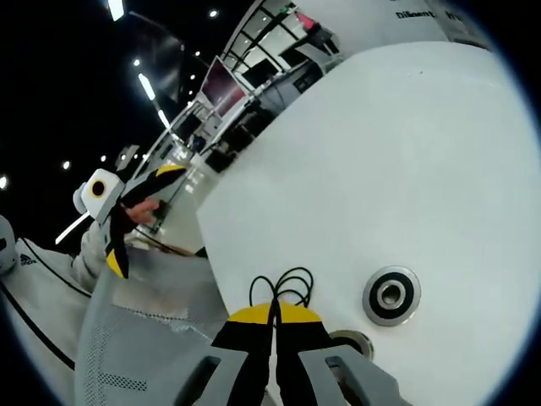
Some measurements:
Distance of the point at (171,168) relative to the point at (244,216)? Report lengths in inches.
It's about 5.9 in.
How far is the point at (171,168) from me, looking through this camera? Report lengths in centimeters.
The depth is 21.0 cm.
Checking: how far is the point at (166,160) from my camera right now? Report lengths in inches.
Roughly 171.6 in.
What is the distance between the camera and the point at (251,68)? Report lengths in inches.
Approximately 74.5 in.
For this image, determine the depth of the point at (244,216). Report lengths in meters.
It's roughly 0.311 m from the lens.
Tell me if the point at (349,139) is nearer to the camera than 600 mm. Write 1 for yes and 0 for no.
1
